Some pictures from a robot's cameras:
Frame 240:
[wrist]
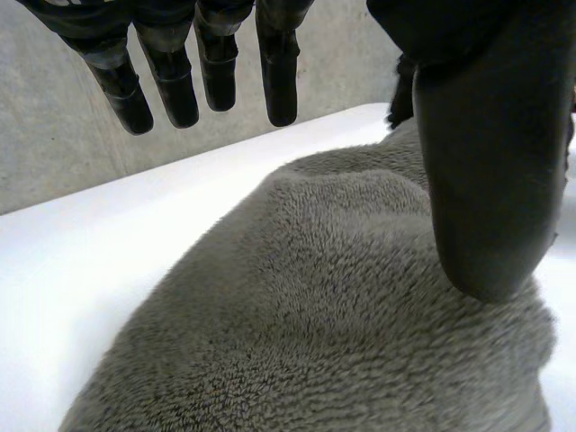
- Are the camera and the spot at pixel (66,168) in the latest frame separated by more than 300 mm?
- Yes.
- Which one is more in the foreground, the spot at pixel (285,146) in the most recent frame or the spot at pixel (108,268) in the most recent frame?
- The spot at pixel (108,268) in the most recent frame.
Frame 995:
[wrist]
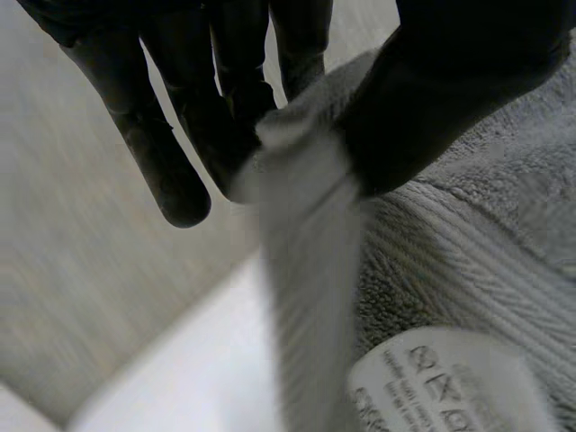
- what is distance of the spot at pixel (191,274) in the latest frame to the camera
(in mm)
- 549 mm.
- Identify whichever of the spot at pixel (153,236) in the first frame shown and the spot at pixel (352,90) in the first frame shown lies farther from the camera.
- The spot at pixel (352,90) in the first frame shown.
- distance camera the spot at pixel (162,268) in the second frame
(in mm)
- 530 mm.
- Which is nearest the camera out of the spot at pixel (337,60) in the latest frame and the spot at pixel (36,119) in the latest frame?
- The spot at pixel (36,119) in the latest frame.
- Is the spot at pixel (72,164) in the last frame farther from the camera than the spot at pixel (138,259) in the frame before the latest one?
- Yes.
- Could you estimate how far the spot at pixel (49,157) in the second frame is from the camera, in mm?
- 459 mm.
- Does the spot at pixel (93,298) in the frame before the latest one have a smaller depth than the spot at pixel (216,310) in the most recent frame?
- Yes.
